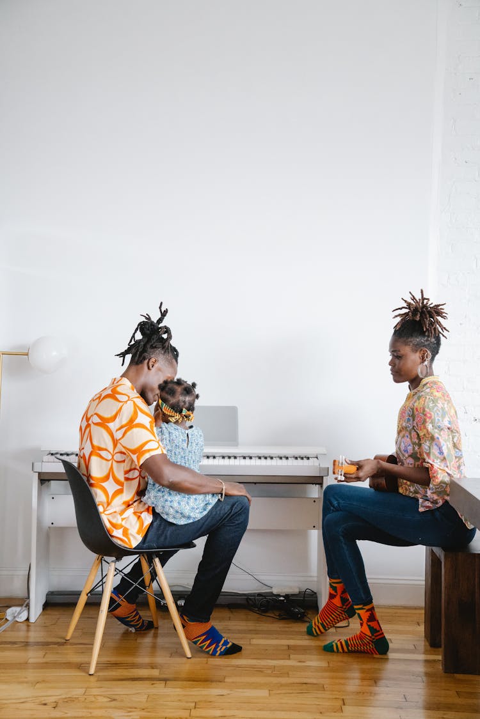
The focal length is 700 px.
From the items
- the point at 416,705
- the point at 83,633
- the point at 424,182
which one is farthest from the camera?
the point at 424,182

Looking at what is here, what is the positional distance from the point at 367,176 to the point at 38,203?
169 cm

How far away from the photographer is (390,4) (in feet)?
11.7

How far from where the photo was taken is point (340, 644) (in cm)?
280

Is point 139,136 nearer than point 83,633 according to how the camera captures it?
No

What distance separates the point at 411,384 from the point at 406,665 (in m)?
1.10

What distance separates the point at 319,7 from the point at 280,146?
73 centimetres

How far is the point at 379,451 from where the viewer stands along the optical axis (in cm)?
354

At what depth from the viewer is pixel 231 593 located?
3488 millimetres

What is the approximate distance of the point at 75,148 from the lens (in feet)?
11.9

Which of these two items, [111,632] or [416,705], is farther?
[111,632]

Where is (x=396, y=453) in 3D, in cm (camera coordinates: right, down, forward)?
(65, 39, 291)

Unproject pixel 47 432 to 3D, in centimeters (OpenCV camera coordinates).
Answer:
(-98, 37, 359)

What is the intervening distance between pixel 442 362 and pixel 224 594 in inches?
62.0

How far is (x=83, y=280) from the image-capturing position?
11.8 ft

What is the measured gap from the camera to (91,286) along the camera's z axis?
142 inches

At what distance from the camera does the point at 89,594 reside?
3.37 meters

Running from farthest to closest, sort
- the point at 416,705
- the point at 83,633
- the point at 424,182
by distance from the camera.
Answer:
the point at 424,182, the point at 83,633, the point at 416,705

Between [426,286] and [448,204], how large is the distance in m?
0.43

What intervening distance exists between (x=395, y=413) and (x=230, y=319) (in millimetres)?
954

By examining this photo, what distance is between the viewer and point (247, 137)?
11.9 feet

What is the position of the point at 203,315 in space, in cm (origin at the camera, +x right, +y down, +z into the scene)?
(-18, -23, 359)

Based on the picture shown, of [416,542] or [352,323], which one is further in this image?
[352,323]
